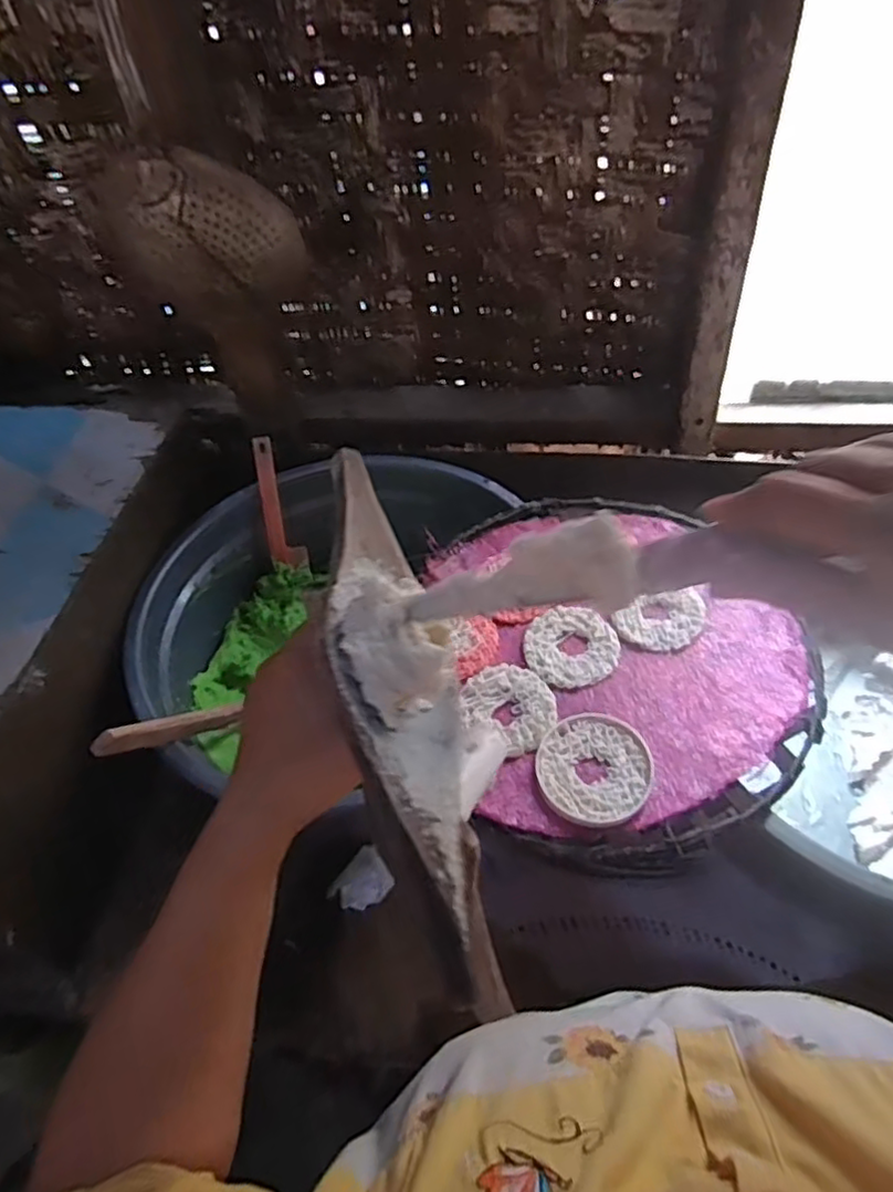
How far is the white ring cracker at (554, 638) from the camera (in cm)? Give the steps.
Endpoints: (521, 648), (621, 648)
True size: about 8.6 cm
Apparent size = 621 - 521 = 100 px
Focal length: about 710 px
Depth = focal length * true size / apparent size = 710 * 8.6 / 100 = 61.1 cm
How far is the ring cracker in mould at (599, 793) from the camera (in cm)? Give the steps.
Endpoints: (534, 771), (653, 771)
True size: about 9.0 cm
Apparent size = 653 - 534 = 119 px
Depth = focal length * true size / apparent size = 710 * 9.0 / 119 = 53.7 cm
